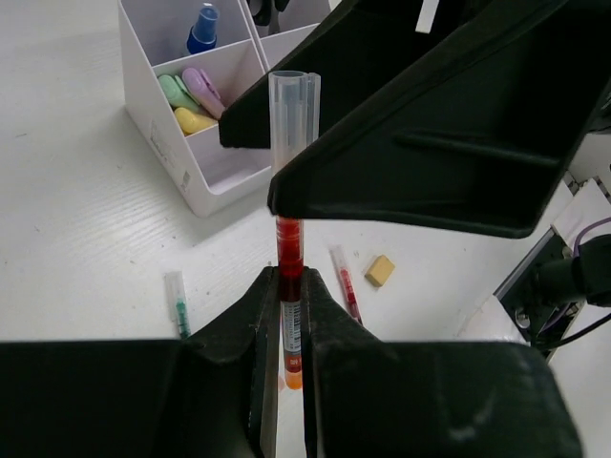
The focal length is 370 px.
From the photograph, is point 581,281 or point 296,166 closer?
point 296,166

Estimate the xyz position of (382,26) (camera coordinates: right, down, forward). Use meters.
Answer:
(0.028, -0.080, 0.142)

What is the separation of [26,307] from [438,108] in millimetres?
339

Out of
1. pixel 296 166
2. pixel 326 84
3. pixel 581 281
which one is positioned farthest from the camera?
pixel 581 281

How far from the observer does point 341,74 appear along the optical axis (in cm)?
14.5

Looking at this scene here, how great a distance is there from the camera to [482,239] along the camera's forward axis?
1.769 feet

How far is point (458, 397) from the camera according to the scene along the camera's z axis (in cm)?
3.1

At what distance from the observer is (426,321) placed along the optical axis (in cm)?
45.7

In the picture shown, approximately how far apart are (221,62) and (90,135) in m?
0.146

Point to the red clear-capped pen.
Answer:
(288, 243)

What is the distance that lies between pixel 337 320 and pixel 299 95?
6.8 centimetres

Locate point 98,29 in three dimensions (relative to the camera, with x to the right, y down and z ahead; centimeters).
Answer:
(-21.6, -21.2, 38.1)

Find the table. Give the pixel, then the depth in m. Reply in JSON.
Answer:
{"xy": [87, 248], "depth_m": 0.324}

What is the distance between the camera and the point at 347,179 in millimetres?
97

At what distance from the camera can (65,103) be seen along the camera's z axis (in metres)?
0.348

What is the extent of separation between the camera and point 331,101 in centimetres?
14.9

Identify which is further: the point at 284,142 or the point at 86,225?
the point at 86,225

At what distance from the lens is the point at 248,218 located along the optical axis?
395mm

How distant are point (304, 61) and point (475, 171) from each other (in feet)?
0.241

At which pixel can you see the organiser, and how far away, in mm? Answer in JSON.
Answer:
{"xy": [158, 125], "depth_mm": 320}
